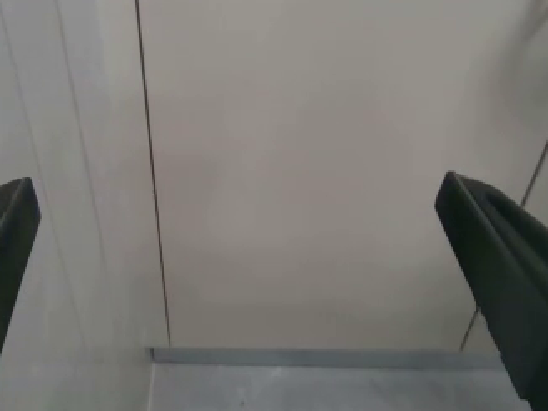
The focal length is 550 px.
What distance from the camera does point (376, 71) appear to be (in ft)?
1.639

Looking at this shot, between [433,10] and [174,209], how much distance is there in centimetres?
30.3

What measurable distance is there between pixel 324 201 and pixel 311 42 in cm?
17.4

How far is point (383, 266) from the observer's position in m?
0.651

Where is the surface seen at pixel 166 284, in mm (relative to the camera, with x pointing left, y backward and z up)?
(128, -633, -94)

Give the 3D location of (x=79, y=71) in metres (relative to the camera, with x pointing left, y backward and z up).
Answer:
(0.136, -0.367, 0.094)

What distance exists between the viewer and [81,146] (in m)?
0.373

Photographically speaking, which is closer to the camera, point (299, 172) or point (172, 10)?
point (172, 10)

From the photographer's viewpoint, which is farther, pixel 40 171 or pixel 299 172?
pixel 299 172

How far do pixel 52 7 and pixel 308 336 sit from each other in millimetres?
531

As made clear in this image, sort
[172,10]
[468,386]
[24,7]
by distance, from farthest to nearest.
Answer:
[468,386] > [172,10] > [24,7]

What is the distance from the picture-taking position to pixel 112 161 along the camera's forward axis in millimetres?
483

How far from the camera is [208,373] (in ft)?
2.659

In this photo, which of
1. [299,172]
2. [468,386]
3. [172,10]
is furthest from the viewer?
[468,386]

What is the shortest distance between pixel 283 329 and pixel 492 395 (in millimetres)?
334

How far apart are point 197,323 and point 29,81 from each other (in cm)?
46.4

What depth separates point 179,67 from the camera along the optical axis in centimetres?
47.2

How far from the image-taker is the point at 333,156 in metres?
0.550

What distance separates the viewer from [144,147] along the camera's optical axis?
51.6cm

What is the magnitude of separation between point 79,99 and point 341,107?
24.9 cm

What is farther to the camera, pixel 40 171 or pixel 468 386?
pixel 468 386

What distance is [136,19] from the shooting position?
439 millimetres

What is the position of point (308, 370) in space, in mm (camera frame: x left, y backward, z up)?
(-49, -829, -248)
